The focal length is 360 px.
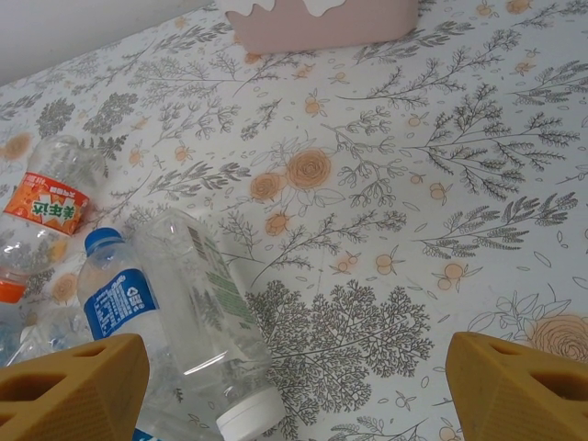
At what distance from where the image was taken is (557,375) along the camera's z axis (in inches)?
2.79

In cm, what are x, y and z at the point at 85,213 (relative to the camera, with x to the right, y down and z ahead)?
(-21.6, -0.6, 37.1)

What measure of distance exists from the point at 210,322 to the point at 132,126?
27.6 cm

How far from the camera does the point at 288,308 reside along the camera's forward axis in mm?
272

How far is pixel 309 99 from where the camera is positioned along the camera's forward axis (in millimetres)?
344

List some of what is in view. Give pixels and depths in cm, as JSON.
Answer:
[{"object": "white cap", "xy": [251, 416], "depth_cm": 20.4}]

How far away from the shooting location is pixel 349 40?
0.34m

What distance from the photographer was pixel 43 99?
1.553 feet

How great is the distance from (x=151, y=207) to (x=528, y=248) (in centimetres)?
31.6

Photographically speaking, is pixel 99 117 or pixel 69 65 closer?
pixel 99 117

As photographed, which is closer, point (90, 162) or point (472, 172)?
point (472, 172)

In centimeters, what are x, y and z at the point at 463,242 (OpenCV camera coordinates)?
(11.9, 1.6, 25.4)

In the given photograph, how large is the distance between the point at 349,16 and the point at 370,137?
11.0 cm

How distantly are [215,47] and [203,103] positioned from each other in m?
0.08

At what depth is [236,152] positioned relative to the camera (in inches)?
13.56

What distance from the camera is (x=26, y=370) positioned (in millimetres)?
72

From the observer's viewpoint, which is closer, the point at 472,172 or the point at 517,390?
the point at 517,390

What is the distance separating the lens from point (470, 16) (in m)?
0.33
